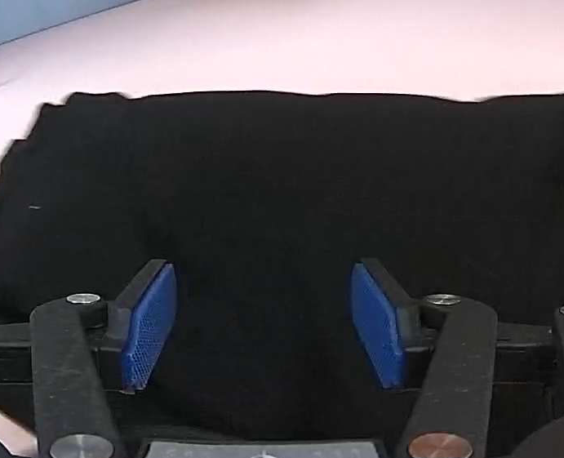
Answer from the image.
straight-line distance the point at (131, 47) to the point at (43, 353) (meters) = 0.431
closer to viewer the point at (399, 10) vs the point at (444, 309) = point at (444, 309)
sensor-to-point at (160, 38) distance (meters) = 0.456
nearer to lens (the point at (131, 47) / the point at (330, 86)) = point at (330, 86)
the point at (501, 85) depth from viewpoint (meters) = 0.280
